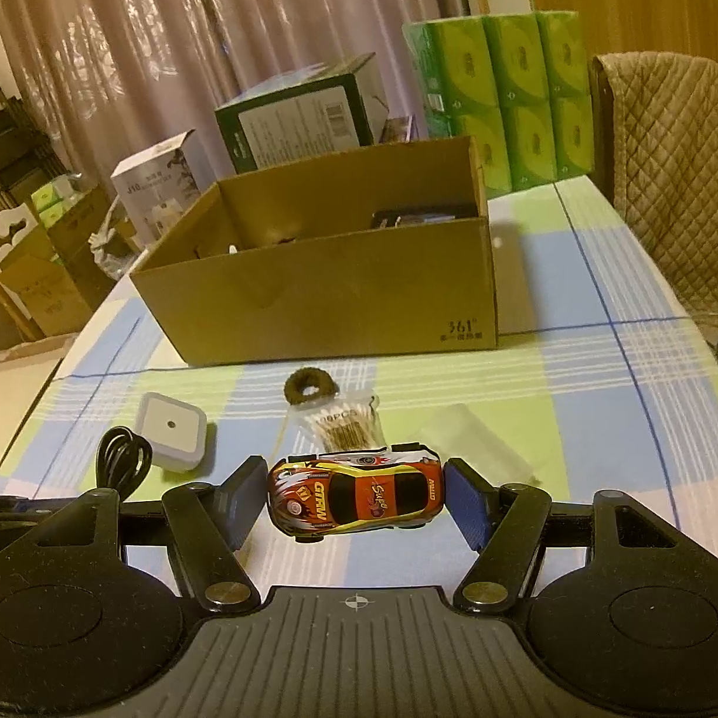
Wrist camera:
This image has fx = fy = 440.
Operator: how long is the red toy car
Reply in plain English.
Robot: Based on the photo, the length of the red toy car is estimated at 2.1 inches.
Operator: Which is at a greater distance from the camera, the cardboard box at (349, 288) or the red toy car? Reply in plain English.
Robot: Comparing the cardboard box at (349, 288) with the red toy car, the object at greater depth is the cardboard box.
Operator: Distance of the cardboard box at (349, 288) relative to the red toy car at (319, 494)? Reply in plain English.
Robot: The red toy car at (319, 494) and the cardboard box at (349, 288) sit about 9.8 inches from each other.
